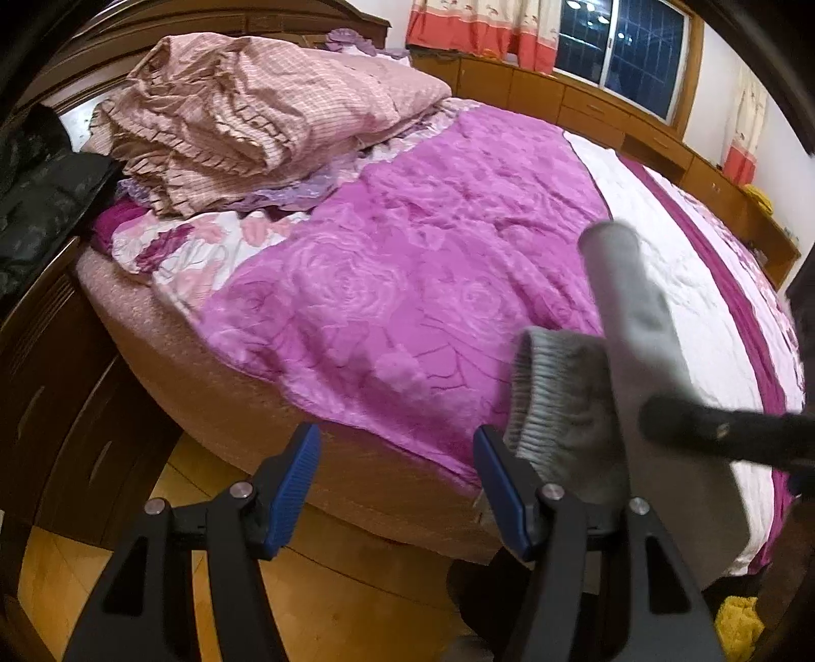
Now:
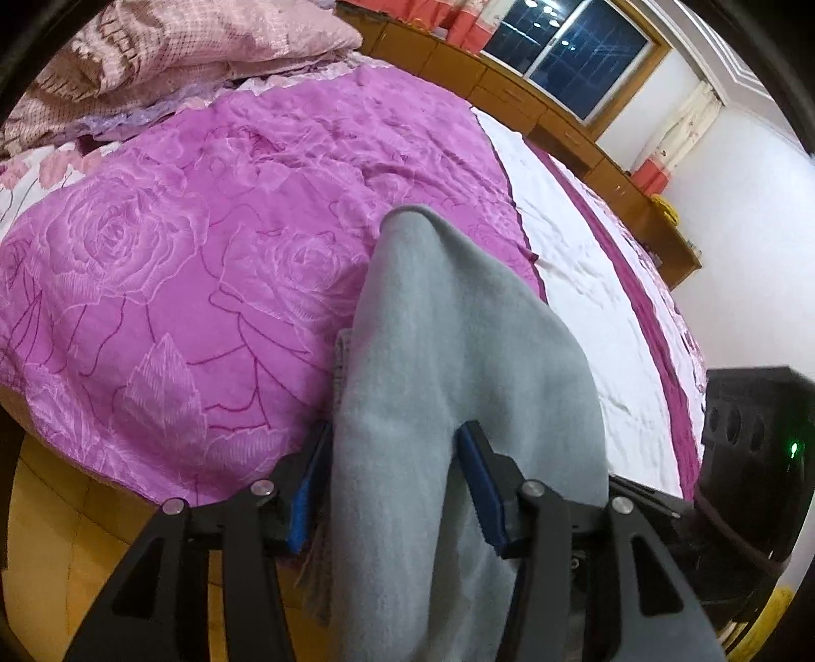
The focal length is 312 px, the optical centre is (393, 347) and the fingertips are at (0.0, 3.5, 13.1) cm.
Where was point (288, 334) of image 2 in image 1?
[473, 340]
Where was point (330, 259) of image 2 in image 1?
[489, 297]
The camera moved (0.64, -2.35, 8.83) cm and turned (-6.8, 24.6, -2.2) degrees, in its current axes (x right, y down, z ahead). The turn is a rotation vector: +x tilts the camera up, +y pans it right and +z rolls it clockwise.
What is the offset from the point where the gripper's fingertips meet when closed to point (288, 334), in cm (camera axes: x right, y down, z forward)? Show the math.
In image 1: (473, 340)
Lens distortion: too large to triangulate
Depth by eye ≈ 11.9 cm
Right of the camera ≈ -4.2 cm
Down from the camera ≈ -0.5 cm
From the fingertips = (right, down, depth) - fingertips = (-4.2, -0.5, 11.9) - (0.0, 3.5, 13.1) = (-4.2, -4.0, -1.2) cm
Between the fingers? no
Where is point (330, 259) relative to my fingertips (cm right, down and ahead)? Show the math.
In image 1: (489, 297)
Lens distortion: too large to triangulate
Depth by eye ≈ 16.8 cm
Right of the camera ≈ -3.5 cm
Down from the camera ≈ -4.9 cm
From the fingertips = (right, down, depth) - fingertips = (-3.5, -4.9, 16.8) - (0.0, 3.5, 13.1) = (-3.5, -8.4, 3.7) cm
Between the fingers? no
